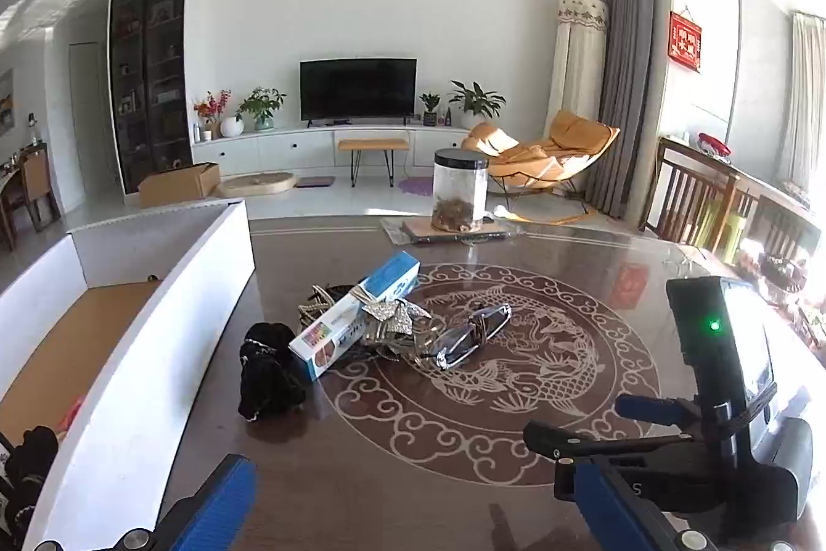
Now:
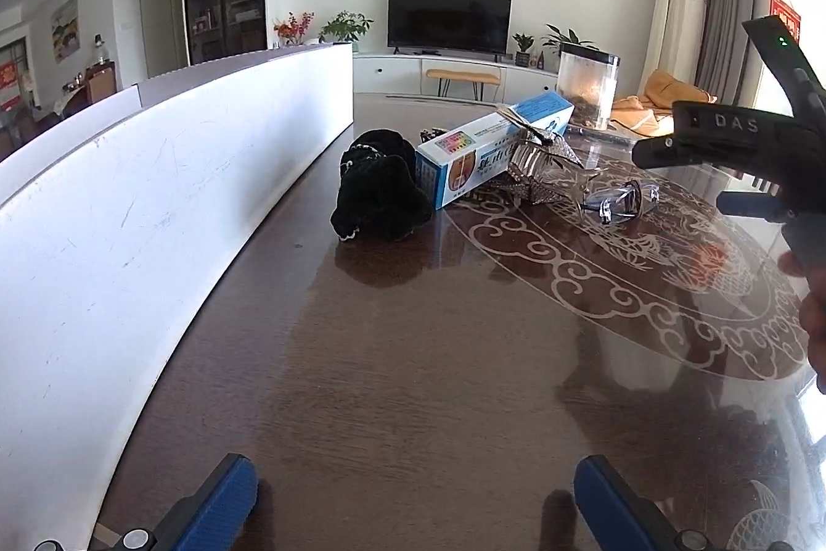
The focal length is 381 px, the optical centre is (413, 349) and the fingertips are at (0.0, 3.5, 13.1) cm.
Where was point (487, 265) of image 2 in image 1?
[346, 431]
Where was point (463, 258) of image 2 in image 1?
[329, 427]
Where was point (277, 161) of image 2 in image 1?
[198, 342]
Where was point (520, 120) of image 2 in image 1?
[368, 297]
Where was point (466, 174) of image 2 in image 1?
[329, 354]
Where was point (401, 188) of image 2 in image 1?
[280, 386]
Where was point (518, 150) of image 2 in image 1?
[369, 324]
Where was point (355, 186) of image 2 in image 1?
[250, 386]
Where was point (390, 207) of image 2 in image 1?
[275, 397]
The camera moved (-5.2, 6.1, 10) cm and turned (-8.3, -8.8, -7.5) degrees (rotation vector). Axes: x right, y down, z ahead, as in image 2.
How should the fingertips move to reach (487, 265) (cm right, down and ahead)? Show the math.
Same point in image 1: (346, 431)
Lens distortion: small
Corrected for the turn = (346, 431) rotated by (8.3, 8.8, 7.5) degrees = (400, 369)
Shift in y = 369 - 265 = 104 px
Pixels from centre = 369 - 349 = 20 px
Depth = (focal length * move down - pixels from centre * move ahead) / shift = (381 * 6.1 - 20 * 10) / 104 = (2324.1 - 200) / 104 = 2124.1 / 104 = 20.4 cm
Right of the camera: about 4.1 cm
Down from the camera: about -4.6 cm
Offset = (right, down, depth) - fingertips = (4.1, -4.6, 20.4) - (0.0, 3.5, 13.1) = (4.1, -8.1, 7.3) cm
Is that point where the fingertips would close? no
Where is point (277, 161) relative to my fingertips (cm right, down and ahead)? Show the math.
Same point in image 1: (198, 342)
Lens distortion: too large to triangulate
Depth: about 22.2 cm
Right of the camera: about -9.1 cm
Down from the camera: about -12.6 cm
Offset = (right, down, depth) - fingertips = (-9.1, -12.6, 22.2) - (0.0, 3.5, 13.1) = (-9.1, -16.1, 9.1) cm
Is that point where the fingertips would close? no
